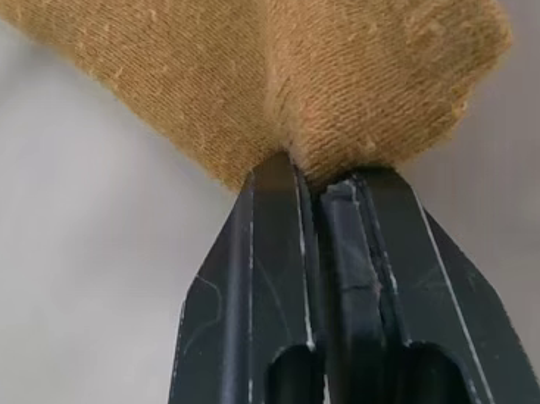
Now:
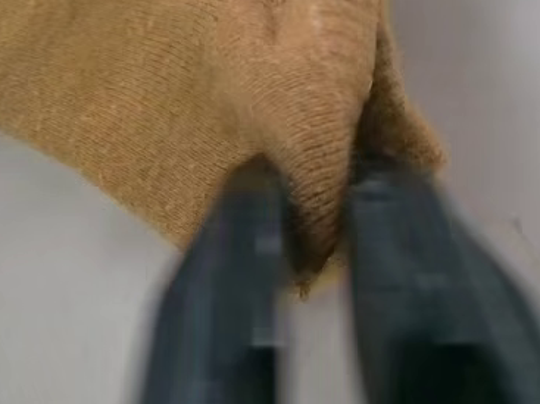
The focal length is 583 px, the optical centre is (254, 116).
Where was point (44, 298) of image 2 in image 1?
[12, 293]
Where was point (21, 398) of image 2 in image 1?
out of view
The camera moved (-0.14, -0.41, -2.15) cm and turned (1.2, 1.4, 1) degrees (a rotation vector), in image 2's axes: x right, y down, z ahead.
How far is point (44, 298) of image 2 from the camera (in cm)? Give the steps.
In image 1: (12, 293)
Lens distortion: small
Without the rotation = (12, 293) rotated by (-1.2, -1.4, -1) degrees = (-3, 313)
Shift in x = -3 − 44 = -47 px
Pixels from centre = -3 − 254 = -257 px
Depth = (focal length × move right − pixels from centre × move ahead) ÷ shift = (583 × (-0.14) − (-257) × (-2.15)) ÷ (-47) = (-81.62 − 552.55) ÷ (-47) = -634.17 ÷ (-47) = 13.5 cm
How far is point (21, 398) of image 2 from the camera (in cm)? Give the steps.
In image 1: out of view, so can't triangulate
Depth ≈ 13.2 cm
